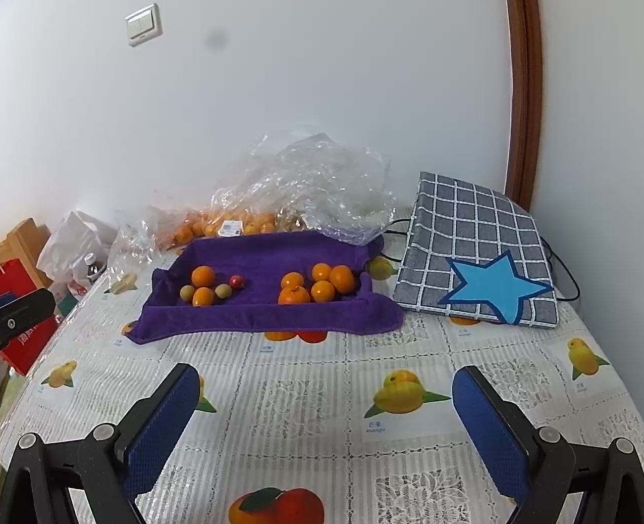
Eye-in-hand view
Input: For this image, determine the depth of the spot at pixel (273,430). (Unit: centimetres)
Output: 27.2cm
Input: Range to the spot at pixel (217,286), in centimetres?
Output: 46.0cm
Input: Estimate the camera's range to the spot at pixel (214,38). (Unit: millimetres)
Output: 501mm
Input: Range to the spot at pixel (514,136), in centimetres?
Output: 56.2cm
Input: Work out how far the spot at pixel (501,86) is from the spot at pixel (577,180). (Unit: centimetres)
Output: 26.6cm
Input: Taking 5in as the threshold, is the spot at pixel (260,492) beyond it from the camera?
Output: Yep
